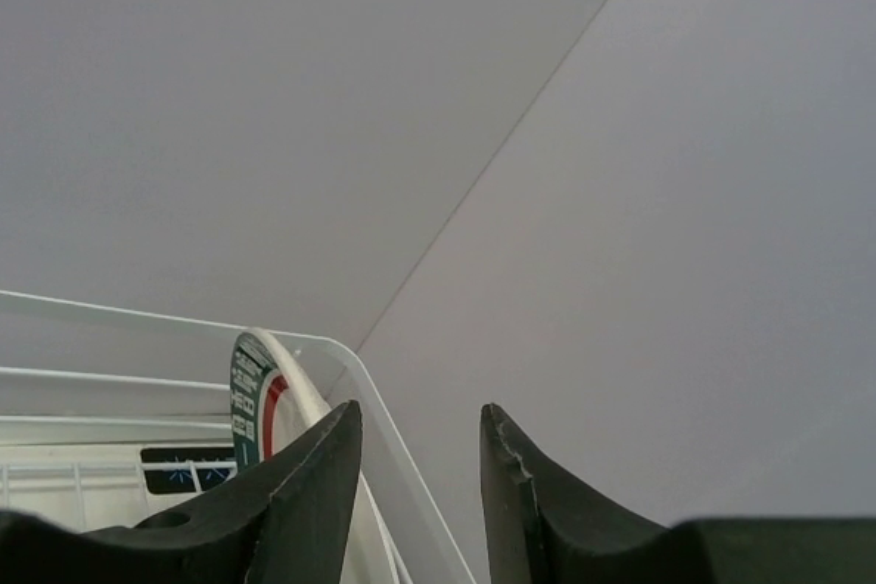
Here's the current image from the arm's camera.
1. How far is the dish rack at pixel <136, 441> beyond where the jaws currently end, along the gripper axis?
Approximately 10.1 centimetres
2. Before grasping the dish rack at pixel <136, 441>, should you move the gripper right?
Nope
